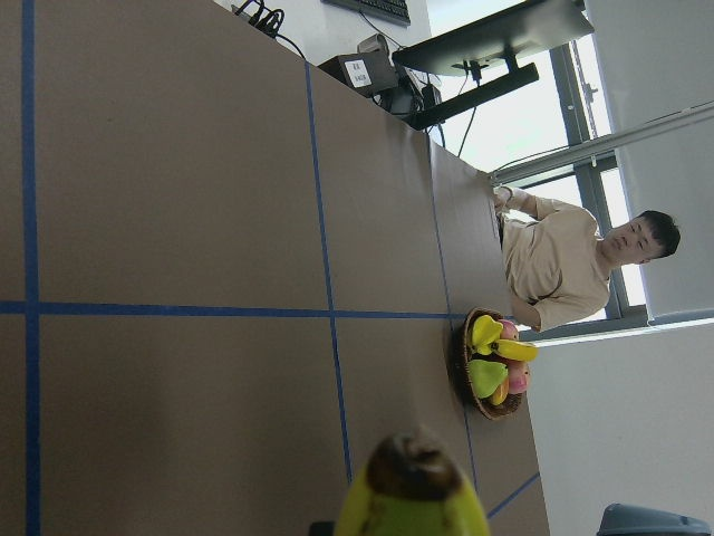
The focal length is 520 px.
Along the viewing direction, how far away is point (87, 361)?

Point (87, 361) has a depth from the camera of 43.9 cm.

Which has more distance from the camera: point (270, 503) or point (26, 35)?

Of point (26, 35) and point (270, 503), the one sitting further away is point (270, 503).

Nearer to camera: point (308, 491), or point (495, 270)?

Between point (495, 270) and point (308, 491), the nearer to the camera turns out to be point (308, 491).

Okay, point (354, 190) versus point (588, 363): which one's closer to the camera?

Of point (588, 363) and point (354, 190), the one nearer the lens is point (354, 190).

Give an estimate of the distance between point (495, 270) and point (26, 35).

The estimated distance from point (26, 35) to point (495, 270) is 113.0 cm.

If you measured straight from point (308, 491) to point (588, 363) with a ruler, what would you get?

Measured in 3D, the distance from point (308, 491) to point (588, 363) is 193.9 cm.

